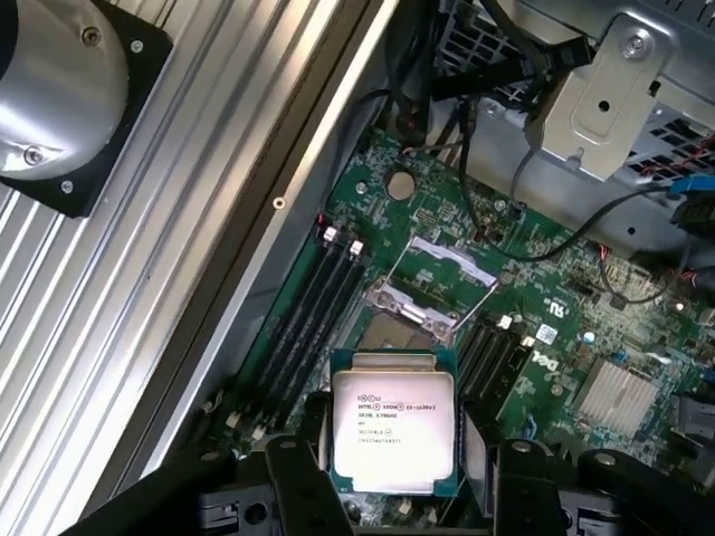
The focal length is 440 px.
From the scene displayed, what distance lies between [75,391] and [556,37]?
41.5 cm

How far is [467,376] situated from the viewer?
0.317 metres

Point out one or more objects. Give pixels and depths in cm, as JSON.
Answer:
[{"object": "green motherboard", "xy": [547, 300], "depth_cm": 31.8}, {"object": "open socket", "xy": [391, 334], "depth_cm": 31.6}, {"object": "cpu", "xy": [393, 430], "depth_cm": 14.3}]

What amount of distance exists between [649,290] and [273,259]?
270mm

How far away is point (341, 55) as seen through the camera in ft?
0.543

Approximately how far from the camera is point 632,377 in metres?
0.308

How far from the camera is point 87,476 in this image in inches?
13.60

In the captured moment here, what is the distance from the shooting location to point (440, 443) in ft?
0.466

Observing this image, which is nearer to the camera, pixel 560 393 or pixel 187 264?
pixel 560 393

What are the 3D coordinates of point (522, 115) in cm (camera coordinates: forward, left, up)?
(32.3, -12.2, 11.6)

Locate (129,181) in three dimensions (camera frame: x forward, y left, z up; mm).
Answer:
(345, 180, 72)

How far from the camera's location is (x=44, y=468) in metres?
0.347

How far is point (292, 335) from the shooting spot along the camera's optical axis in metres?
0.320

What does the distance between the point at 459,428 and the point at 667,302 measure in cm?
26.0

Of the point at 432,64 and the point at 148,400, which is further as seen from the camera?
the point at 432,64

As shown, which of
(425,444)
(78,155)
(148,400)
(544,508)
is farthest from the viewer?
(78,155)

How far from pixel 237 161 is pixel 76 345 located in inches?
7.69

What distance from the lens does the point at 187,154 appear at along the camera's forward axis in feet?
1.129
